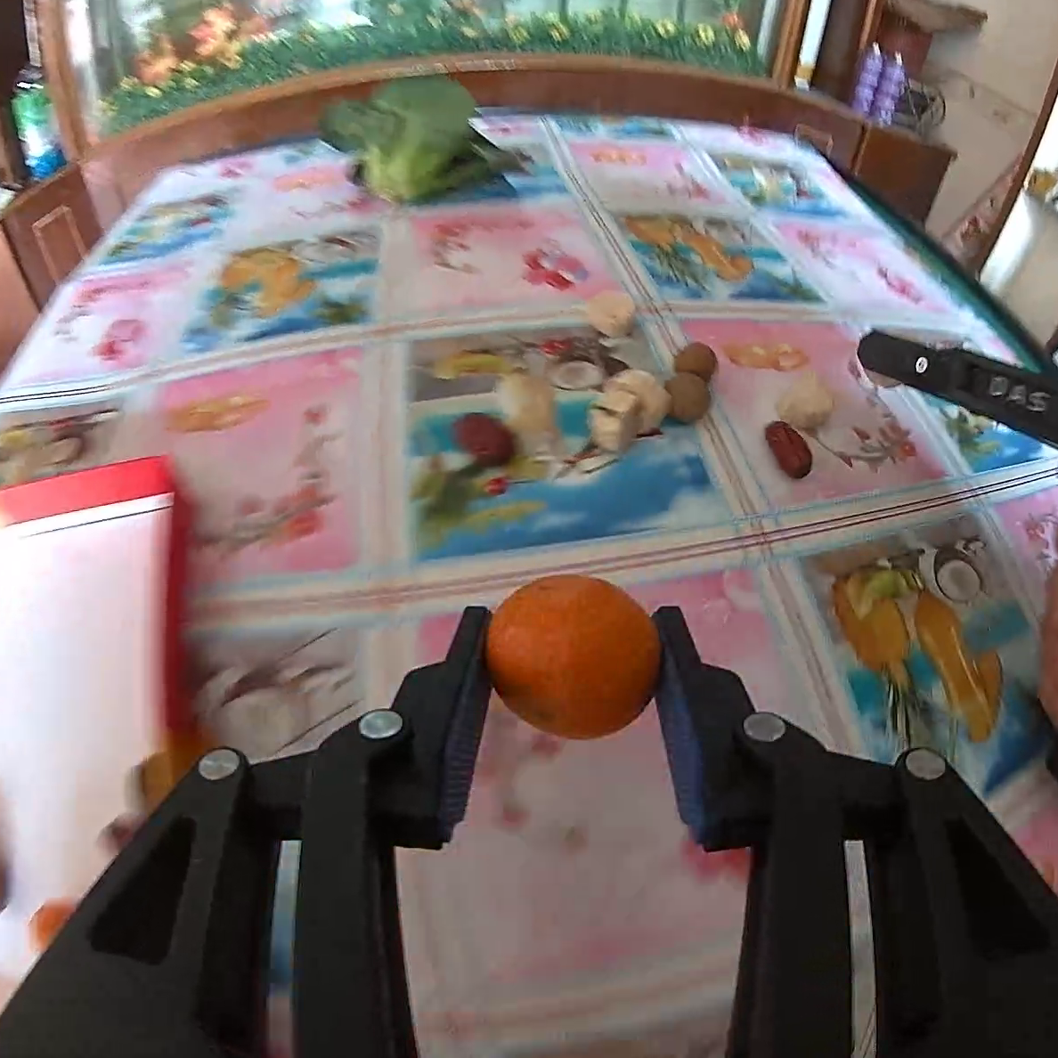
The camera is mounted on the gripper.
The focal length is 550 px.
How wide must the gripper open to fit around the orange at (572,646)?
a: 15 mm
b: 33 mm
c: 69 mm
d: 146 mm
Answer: b: 33 mm
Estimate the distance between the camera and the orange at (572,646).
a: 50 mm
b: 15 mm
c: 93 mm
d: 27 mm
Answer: c: 93 mm
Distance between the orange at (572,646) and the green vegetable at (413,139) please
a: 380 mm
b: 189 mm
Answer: a: 380 mm
